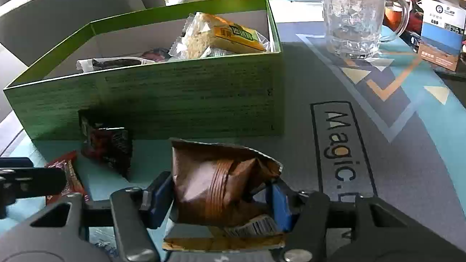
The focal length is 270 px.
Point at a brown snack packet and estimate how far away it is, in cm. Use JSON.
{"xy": [215, 179], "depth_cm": 11.4}
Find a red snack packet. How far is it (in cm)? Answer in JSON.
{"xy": [73, 185], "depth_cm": 17.6}
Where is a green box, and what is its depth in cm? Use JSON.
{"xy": [229, 96], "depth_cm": 18.5}
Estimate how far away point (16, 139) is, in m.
0.253
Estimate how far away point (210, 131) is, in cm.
20.6
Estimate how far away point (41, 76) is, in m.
0.267
